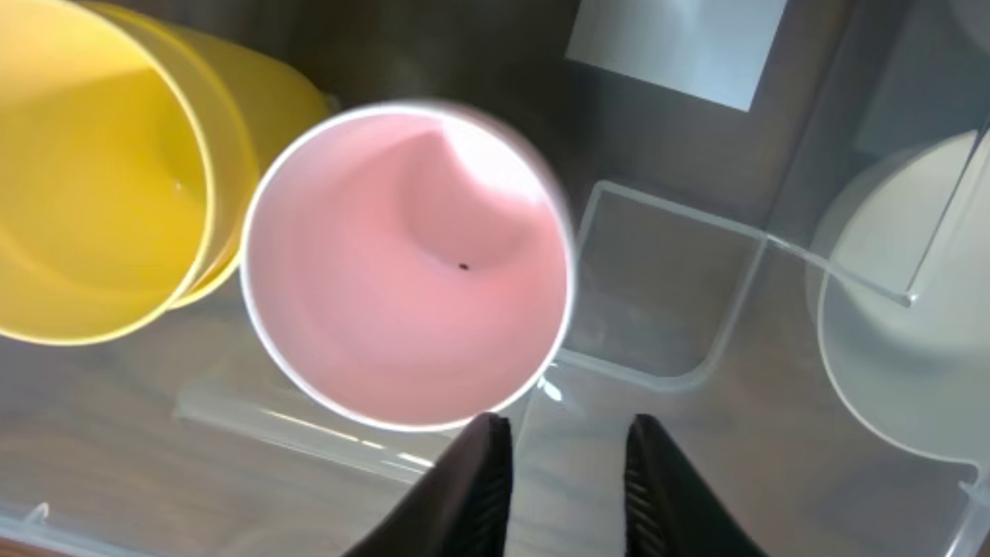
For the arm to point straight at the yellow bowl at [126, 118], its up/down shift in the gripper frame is 2.5 cm up.
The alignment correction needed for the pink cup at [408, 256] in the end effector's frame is 5.2 cm left and 2.3 cm down.
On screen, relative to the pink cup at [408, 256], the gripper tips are lower.
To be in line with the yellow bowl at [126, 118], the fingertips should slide 13.1 cm left.
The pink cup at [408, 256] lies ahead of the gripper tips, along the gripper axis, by 11.6 cm.
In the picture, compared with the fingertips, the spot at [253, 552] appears lower.
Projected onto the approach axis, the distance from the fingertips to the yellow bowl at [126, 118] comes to 11.2 cm.
